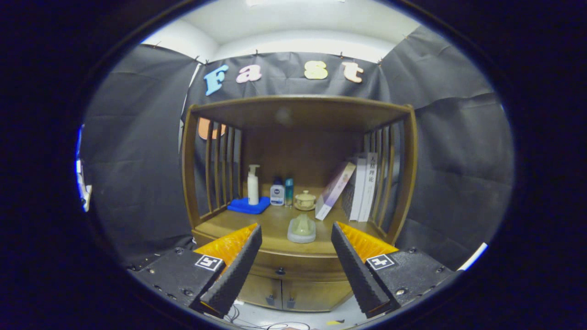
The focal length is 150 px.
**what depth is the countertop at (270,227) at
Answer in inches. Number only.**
16.0

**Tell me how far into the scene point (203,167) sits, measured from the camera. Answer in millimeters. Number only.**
966

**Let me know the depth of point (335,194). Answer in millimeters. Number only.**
445

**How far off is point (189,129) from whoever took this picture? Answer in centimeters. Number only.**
30.4

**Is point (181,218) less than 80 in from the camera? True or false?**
True

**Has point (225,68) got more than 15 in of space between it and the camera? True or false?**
True

